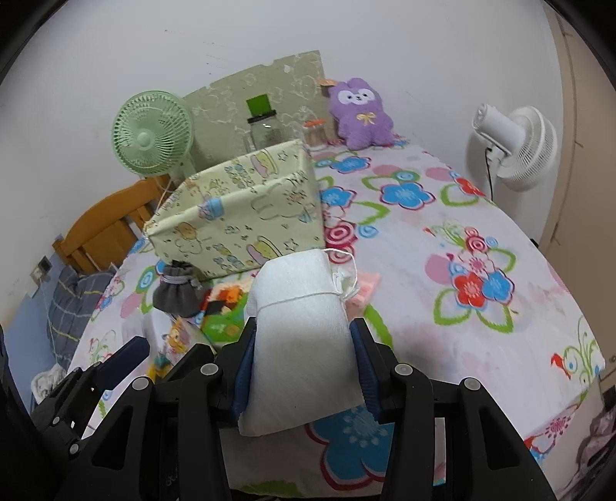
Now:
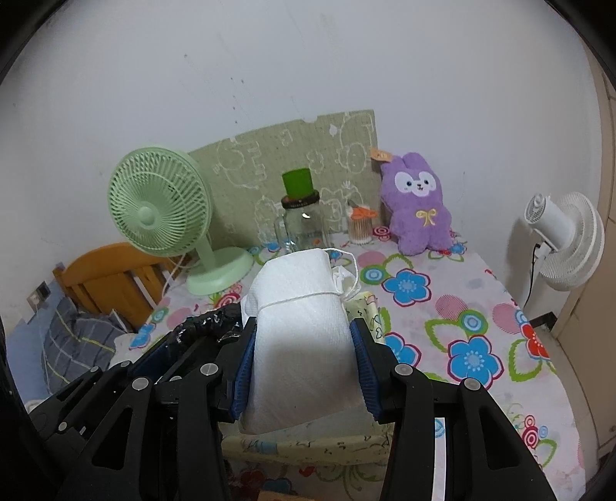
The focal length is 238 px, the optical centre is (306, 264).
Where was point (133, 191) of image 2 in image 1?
[134, 123]
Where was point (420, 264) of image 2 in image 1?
[364, 153]
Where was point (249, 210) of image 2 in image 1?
[225, 140]
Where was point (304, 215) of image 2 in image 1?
[265, 125]
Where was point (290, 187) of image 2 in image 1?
[253, 109]
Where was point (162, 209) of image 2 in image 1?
[156, 132]
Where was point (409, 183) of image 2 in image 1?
[349, 97]
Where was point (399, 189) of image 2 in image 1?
[342, 101]
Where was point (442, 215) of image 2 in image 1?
[382, 117]
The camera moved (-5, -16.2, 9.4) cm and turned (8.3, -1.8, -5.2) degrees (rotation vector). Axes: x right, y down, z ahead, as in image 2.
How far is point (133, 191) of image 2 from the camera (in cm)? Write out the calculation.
Match in image 1: (134, 123)
Lens distortion: too large to triangulate
Depth ≈ 30.6 cm
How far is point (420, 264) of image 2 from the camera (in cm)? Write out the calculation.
Match in image 1: (364, 153)
Lens distortion: too large to triangulate
Depth ≈ 40.5 cm
